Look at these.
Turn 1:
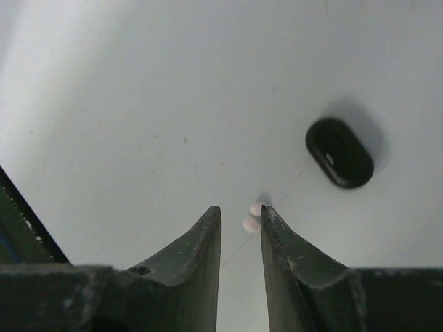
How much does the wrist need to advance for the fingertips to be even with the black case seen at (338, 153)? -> 9.4 cm
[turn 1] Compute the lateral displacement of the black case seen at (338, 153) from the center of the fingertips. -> 7.9 cm to the right
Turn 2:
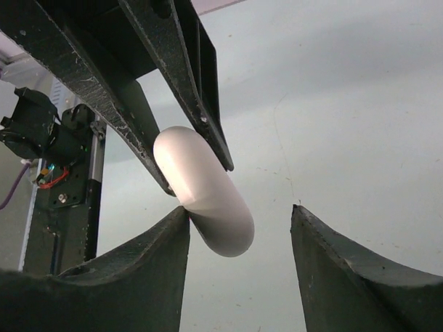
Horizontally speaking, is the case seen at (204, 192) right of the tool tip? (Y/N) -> N
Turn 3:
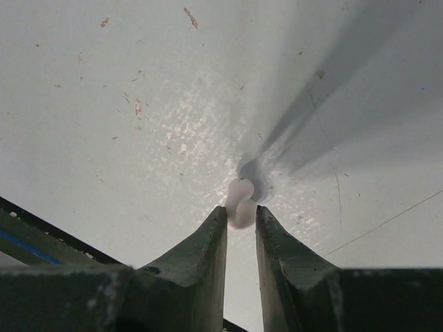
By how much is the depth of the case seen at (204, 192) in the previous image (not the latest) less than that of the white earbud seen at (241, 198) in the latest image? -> 3.5 cm
